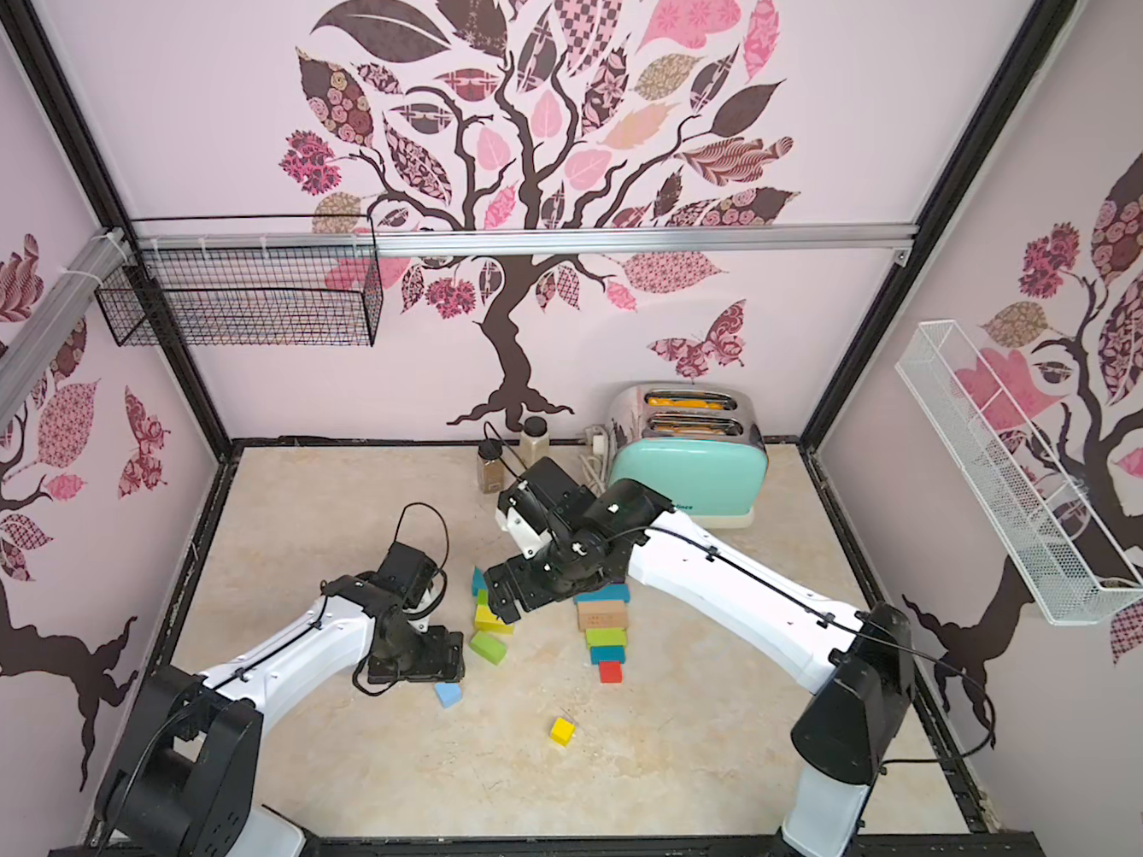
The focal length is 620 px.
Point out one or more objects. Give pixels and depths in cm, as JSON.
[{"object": "plain wood rectangle block", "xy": [588, 611], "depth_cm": 99.0}, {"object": "printed wood rectangle block", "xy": [588, 619], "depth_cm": 97.8}, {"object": "small yellow cube block", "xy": [564, 731], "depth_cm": 85.7}]
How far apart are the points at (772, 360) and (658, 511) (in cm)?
74.5
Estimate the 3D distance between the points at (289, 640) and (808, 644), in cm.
42.6
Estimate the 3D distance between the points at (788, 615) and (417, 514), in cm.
74.8
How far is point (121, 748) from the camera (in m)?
0.455
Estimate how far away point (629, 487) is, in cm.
58.4
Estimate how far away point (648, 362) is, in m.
1.147
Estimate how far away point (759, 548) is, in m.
1.076
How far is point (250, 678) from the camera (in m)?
0.490
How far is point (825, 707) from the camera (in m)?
0.464
